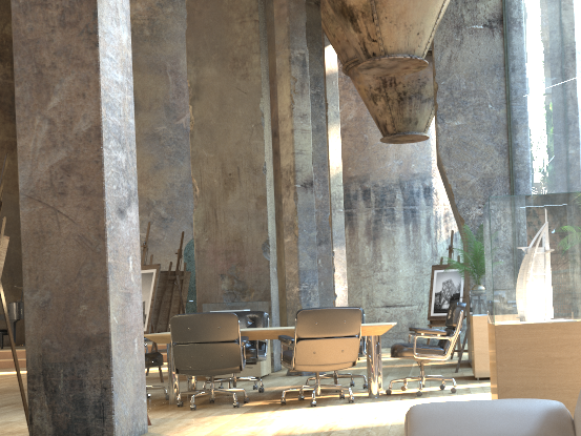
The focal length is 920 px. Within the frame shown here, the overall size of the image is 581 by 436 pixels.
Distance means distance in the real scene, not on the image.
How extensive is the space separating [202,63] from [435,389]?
645cm

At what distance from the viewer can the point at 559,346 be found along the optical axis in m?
5.78

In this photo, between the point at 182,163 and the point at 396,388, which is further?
the point at 182,163

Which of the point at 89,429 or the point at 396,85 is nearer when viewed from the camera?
the point at 89,429

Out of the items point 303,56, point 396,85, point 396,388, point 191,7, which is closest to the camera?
point 396,388

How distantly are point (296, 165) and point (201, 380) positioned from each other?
123 inches

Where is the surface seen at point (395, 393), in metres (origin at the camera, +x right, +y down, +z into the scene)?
(1.05, 1.75, 9.06)

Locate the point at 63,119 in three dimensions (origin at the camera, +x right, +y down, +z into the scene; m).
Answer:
(-1.55, -0.67, 6.43)

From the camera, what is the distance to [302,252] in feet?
40.2

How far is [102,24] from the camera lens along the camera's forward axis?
6.56m

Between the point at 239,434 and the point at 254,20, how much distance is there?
27.2ft

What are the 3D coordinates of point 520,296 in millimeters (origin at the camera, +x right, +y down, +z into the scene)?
(8201, 2807, 32618)

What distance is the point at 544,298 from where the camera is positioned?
32.2 meters

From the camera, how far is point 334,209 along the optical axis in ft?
55.8

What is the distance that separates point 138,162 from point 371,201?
5.19 metres

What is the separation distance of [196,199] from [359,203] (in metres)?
6.74

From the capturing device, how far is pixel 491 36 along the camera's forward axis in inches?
492

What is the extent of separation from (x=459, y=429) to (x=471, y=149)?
9631 mm

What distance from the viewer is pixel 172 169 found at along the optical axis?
67.6ft

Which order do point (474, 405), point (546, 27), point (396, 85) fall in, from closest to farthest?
point (474, 405) → point (396, 85) → point (546, 27)

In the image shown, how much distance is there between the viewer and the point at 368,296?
1936cm

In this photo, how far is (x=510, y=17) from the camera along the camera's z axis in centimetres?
2551

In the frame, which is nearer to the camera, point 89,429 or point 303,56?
point 89,429
